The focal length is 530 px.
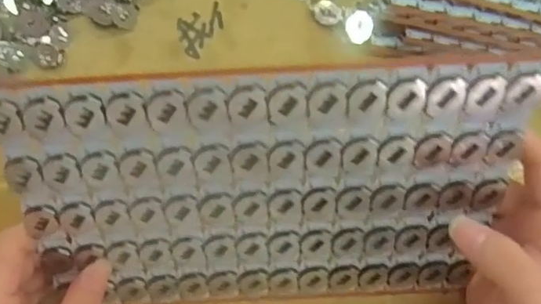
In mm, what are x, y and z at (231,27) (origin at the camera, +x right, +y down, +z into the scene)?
(-28, -87, 389)

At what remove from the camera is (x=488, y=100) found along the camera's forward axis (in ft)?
0.819

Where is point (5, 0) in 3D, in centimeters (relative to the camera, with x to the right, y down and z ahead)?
(-18.9, -10.6, 38.3)

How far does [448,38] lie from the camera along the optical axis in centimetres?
36.2

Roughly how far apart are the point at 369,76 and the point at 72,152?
14.1 cm

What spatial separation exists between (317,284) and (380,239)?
0.156 feet

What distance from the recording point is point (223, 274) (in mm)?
305

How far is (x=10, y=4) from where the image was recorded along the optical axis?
383mm

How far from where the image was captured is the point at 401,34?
1.204ft

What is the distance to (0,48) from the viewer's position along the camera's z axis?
37.1cm

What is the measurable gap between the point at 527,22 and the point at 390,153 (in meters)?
0.161

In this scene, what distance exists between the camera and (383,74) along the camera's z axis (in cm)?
24.3

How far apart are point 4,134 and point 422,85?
18.8cm

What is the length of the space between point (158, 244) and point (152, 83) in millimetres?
96

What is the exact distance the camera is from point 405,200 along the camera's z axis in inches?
11.04

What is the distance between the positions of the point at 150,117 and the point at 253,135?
49 mm

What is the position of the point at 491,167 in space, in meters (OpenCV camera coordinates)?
(0.112, 0.009, 0.273)

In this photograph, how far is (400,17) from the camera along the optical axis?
0.363 m
